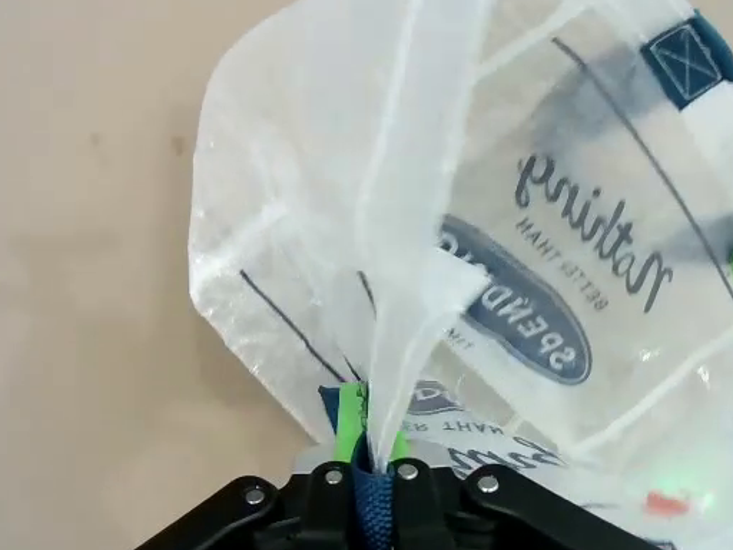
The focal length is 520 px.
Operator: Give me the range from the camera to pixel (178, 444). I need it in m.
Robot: 0.334 m.
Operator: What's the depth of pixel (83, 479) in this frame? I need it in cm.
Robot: 30.7 cm.
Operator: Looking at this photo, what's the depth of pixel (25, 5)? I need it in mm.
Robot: 288 mm.
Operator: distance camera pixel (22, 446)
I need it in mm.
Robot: 292 mm.
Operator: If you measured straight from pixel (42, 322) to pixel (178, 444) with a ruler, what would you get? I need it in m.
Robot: 0.127 m.
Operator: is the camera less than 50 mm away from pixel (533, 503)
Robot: No.
